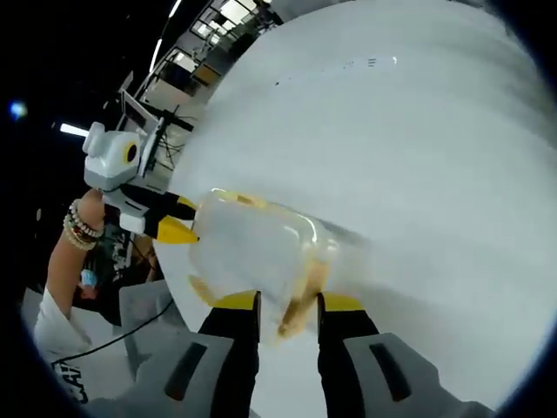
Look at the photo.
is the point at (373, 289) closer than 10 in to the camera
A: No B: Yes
B

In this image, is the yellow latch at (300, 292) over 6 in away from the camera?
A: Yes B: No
B

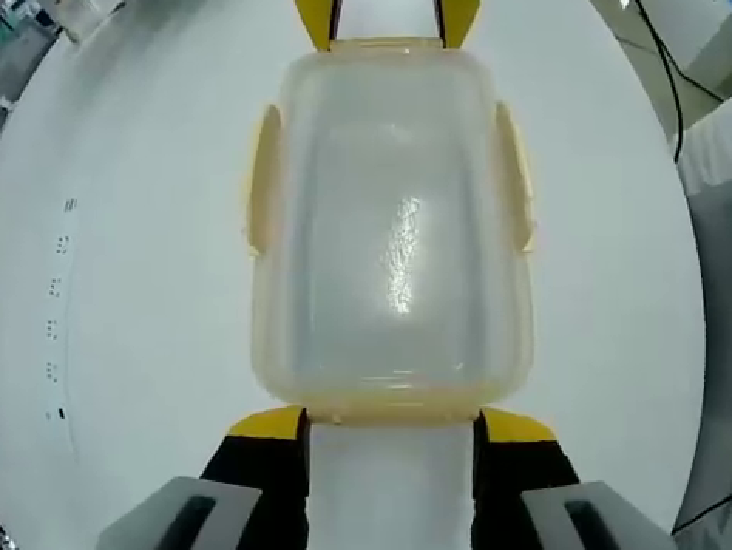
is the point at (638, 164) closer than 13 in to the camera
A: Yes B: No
A

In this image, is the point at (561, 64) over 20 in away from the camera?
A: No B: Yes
A

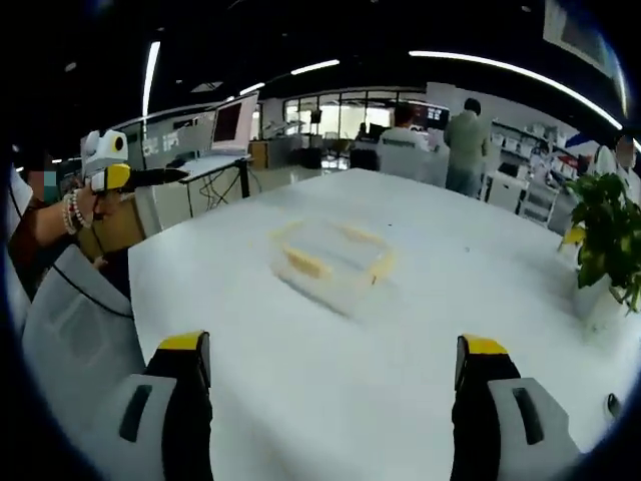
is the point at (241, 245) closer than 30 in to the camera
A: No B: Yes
B

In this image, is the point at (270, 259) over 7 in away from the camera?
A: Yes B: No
A

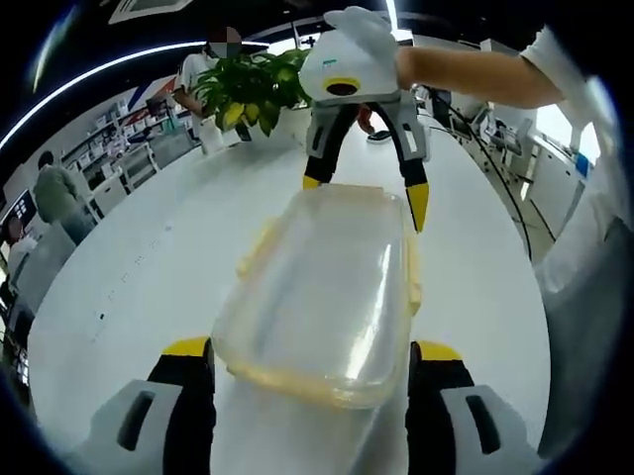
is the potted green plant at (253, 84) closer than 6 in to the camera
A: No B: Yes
A

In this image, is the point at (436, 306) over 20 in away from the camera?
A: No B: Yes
A

